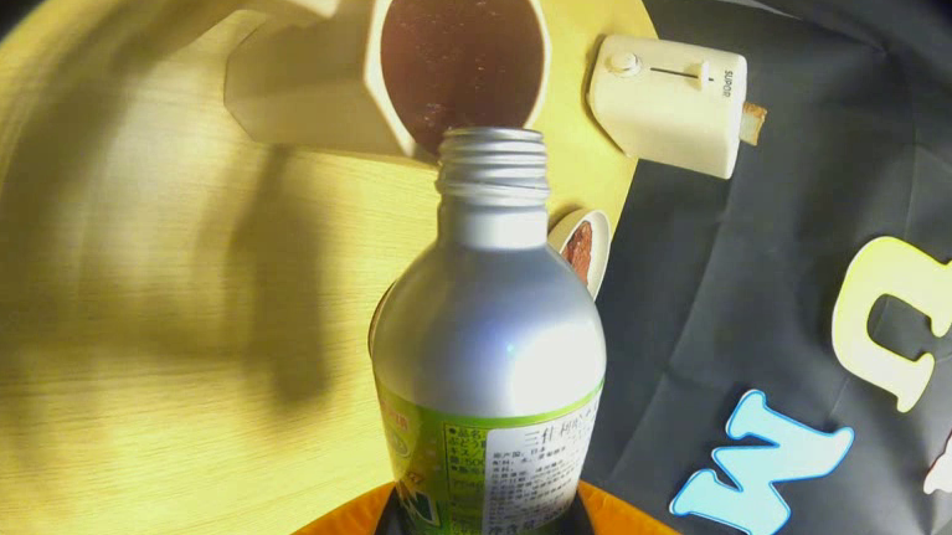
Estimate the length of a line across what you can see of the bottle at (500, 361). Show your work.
True size ≈ 5.4 cm
Opposite edges: (377, 383), (602, 344)
Apparent size = √((602 - 377)² + (383 - 344)²) = 228 px
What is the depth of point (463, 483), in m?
0.095
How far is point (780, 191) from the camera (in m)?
0.549
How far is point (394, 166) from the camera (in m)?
0.242
